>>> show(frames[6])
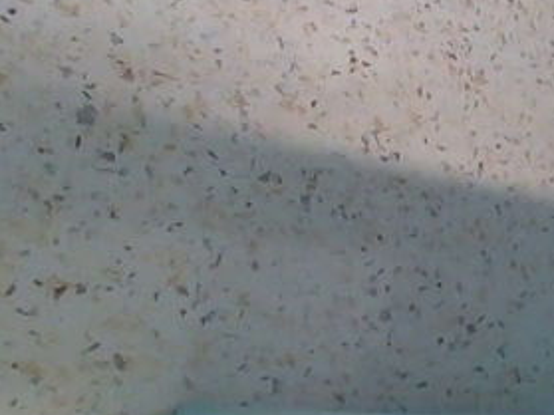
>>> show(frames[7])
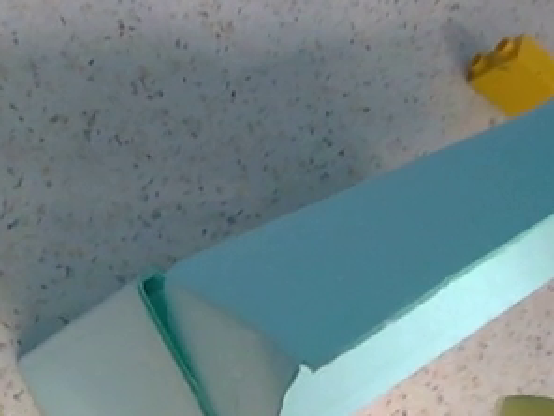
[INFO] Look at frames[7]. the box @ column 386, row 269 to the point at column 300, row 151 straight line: 6 inches
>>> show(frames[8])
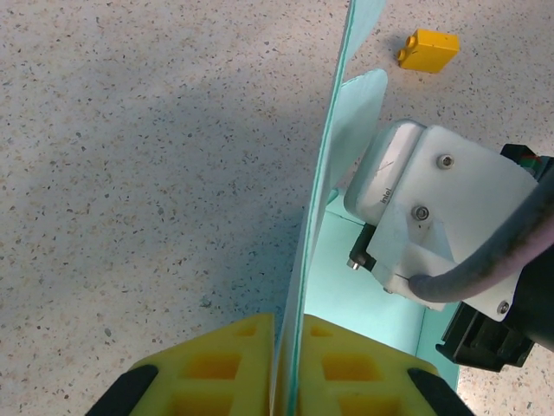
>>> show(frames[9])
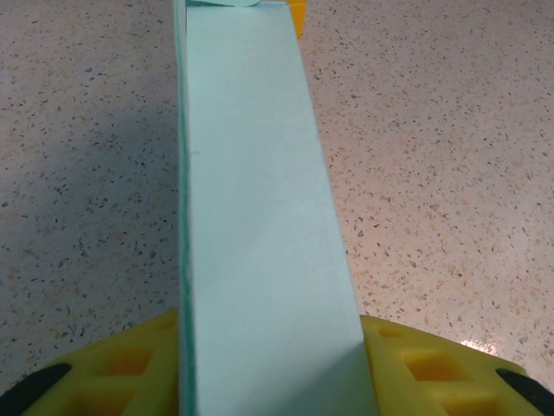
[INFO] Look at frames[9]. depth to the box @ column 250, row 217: 3 inches
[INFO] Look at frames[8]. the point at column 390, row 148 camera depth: 5 inches
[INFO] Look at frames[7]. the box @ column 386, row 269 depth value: 5 inches
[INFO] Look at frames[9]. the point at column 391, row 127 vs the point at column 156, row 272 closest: the point at column 156, row 272
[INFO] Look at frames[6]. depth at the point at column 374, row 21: 9 inches
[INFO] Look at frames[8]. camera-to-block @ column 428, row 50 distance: 11 inches
